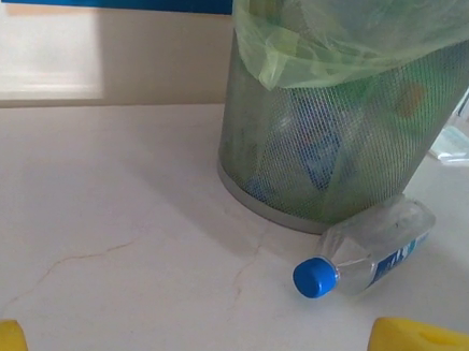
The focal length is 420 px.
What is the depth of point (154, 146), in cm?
53.8
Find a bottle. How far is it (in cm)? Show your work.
Location: (359, 249)
Edge pixels: (342, 222), (383, 275)
Span in pixels = sqrt((383 - 342)**2 + (275 - 222)**2) = 67 px
Actual span ~ 5.6 cm
Depth = focal length * actual span / span in pixels = 420 * 5.6 / 67 = 35.1 cm
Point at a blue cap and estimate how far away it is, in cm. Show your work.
Location: (314, 276)
Edge pixels: (296, 286), (333, 268)
Span in pixels = sqrt((333 - 296)**2 + (286 - 268)**2) = 41 px
Actual span ~ 3.4 cm
Depth = focal length * actual span / span in pixels = 420 * 3.4 / 41 = 34.8 cm
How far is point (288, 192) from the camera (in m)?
0.413
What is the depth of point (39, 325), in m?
0.312
